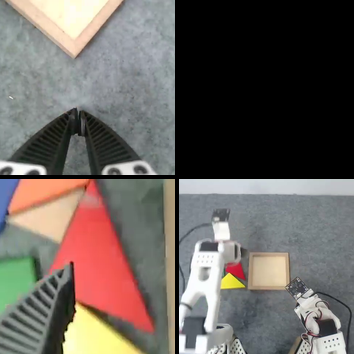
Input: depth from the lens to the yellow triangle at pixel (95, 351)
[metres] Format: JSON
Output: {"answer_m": 0.197}
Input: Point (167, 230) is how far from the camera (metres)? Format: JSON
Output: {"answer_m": 0.194}
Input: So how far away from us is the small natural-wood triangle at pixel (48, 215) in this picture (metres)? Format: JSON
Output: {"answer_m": 0.188}
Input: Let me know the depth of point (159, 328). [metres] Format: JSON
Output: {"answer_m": 0.205}
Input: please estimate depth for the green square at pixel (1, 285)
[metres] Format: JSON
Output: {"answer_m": 0.192}
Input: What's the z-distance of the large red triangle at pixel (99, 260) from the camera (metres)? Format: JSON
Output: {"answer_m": 0.192}
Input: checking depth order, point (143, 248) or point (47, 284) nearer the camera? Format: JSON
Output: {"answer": "point (47, 284)"}
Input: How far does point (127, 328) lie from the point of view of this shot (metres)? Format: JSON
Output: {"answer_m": 0.205}
